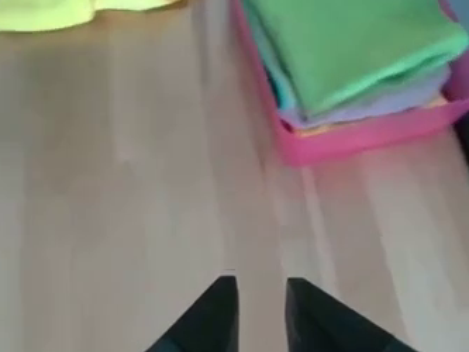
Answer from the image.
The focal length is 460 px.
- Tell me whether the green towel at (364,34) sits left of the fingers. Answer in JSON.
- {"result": false}
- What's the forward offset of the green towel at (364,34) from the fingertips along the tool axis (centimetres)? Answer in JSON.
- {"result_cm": 35.2}
